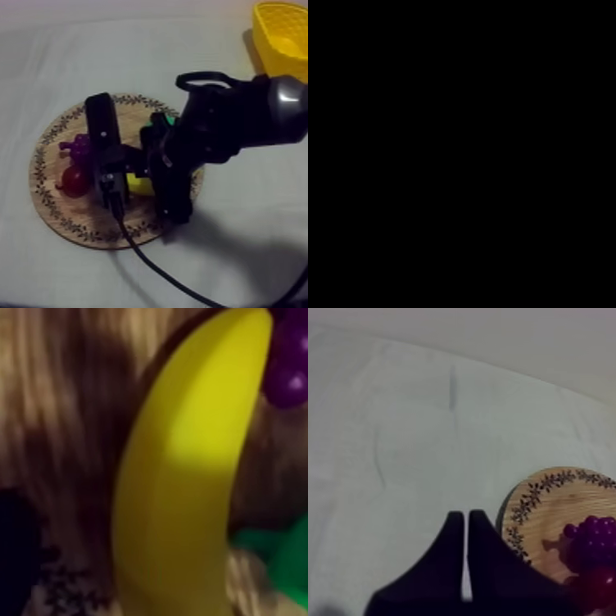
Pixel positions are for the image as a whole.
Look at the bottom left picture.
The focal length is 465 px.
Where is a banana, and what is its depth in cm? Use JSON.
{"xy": [188, 431], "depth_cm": 11.6}
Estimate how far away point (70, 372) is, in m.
0.134
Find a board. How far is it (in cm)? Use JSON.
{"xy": [21, 322], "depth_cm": 12.5}
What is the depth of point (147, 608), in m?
0.118
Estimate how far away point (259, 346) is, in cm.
13.0
